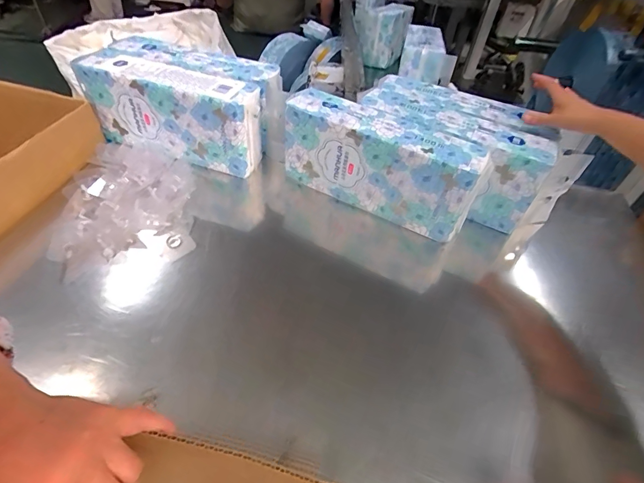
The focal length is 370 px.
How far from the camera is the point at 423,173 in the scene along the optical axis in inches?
23.74

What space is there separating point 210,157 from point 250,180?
8.9 cm

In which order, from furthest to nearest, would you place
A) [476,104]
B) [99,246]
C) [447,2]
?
[447,2] > [476,104] > [99,246]

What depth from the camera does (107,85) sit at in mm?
675

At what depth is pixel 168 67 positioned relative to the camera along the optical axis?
2.278 ft

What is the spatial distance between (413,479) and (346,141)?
0.491 metres

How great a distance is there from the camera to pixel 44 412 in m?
0.266

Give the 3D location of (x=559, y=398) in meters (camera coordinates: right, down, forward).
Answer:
(0.438, 0.289, 0.690)

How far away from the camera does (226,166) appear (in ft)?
2.414

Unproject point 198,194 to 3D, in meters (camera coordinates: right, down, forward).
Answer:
(-0.264, -0.100, 0.803)

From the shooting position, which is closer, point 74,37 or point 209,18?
point 74,37

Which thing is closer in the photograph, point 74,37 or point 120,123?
point 120,123

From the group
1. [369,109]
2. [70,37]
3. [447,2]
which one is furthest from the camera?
[447,2]

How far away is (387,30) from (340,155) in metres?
0.681

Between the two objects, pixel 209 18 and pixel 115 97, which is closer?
pixel 115 97

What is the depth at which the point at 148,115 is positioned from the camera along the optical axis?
0.696 metres

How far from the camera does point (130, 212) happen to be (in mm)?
631

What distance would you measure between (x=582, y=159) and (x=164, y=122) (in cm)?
72.7

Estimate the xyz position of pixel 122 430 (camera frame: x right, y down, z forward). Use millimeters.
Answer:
(-152, 145, 287)

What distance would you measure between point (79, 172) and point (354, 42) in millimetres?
1018

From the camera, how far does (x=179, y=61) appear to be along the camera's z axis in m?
0.724

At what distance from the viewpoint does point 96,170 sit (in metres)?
0.662

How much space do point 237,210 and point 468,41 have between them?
226.2 centimetres
